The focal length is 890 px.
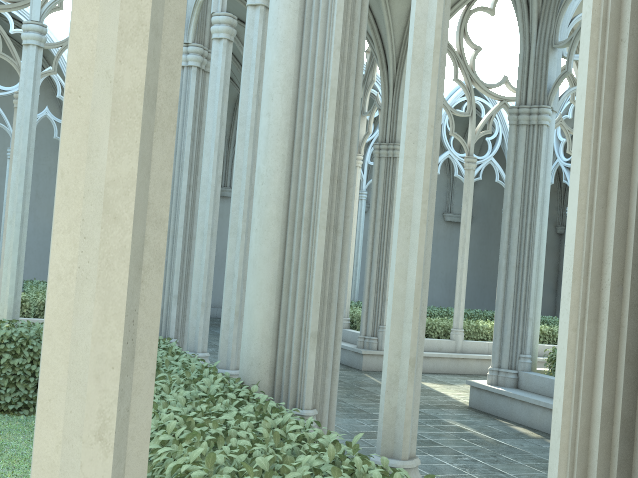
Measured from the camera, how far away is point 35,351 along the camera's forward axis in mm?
8582

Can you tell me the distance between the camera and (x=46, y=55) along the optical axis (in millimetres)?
25329

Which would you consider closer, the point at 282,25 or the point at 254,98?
the point at 282,25

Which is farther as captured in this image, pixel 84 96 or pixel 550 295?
pixel 550 295

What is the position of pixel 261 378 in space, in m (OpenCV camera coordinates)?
(-0.36, 0.88, 5.61)

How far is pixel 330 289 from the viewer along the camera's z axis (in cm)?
573

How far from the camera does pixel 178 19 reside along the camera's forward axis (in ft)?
5.54

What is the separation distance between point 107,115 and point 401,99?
14638 mm

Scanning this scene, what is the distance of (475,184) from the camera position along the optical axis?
3103 centimetres

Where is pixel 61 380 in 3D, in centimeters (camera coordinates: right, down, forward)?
(-46, 25, 160)

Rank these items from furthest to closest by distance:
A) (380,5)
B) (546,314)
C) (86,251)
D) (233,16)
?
1. (546,314)
2. (380,5)
3. (233,16)
4. (86,251)

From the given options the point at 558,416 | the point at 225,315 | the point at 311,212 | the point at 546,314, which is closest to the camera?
the point at 558,416

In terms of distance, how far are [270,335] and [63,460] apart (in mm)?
4054

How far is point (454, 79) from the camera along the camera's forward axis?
655 inches

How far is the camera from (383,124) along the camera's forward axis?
16.1 metres

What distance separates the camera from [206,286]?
28.0 ft

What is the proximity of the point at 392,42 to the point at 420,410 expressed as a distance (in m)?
7.28

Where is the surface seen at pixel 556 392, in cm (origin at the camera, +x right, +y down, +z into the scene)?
(68, 44, 249)

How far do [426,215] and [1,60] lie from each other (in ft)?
79.4

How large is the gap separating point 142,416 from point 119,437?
72mm

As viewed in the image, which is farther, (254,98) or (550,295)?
(550,295)

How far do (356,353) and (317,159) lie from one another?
10584 millimetres

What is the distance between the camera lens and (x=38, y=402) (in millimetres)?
1608
